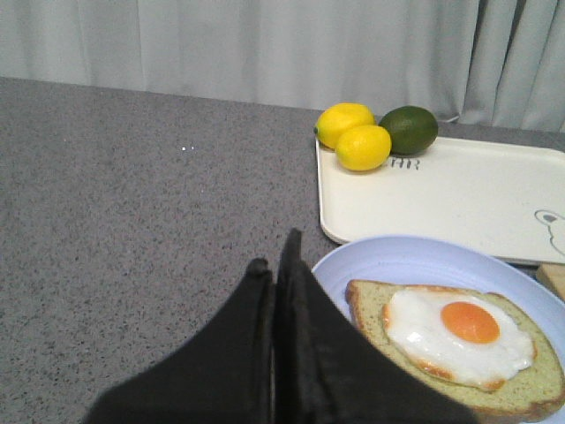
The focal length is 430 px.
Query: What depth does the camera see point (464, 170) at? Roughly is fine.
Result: about 59 cm
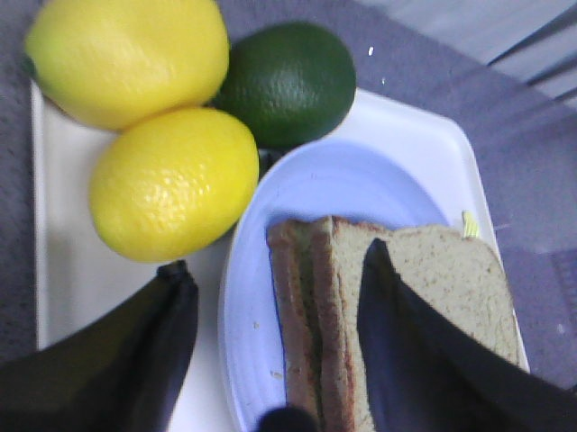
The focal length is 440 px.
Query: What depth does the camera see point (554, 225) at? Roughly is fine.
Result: about 57 cm
